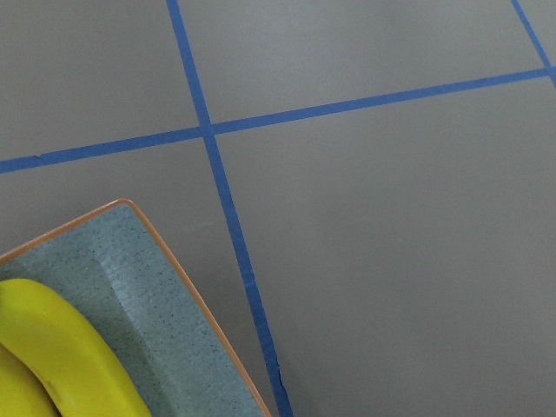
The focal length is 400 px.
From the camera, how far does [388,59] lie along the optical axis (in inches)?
16.38

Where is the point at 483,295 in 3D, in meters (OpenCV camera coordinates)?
(0.187, 0.078, 0.367)

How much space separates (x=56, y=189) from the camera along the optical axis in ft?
1.03

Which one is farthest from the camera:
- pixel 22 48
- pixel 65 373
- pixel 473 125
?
pixel 473 125

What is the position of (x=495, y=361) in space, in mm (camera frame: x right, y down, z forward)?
(191, 133, 353)

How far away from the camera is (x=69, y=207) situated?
31.2cm

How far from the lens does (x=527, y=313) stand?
37.2 cm

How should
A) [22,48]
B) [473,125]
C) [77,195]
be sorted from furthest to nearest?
[473,125], [22,48], [77,195]

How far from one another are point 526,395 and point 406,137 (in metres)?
0.26

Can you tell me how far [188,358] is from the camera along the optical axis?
25.3cm

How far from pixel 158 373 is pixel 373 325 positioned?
177 mm

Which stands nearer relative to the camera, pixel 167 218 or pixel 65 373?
pixel 65 373

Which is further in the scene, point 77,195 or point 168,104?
point 168,104

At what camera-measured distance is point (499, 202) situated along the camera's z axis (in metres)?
0.40

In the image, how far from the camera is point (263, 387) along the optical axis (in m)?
0.31

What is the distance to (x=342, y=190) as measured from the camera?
0.36m

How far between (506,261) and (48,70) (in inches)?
17.45

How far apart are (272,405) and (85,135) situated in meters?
0.26

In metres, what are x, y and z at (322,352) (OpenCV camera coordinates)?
(0.036, 0.114, 0.323)

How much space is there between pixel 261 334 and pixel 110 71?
25.6cm

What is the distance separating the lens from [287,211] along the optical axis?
349mm

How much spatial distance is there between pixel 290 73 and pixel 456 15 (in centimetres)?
22.0

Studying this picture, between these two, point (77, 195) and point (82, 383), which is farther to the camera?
point (77, 195)
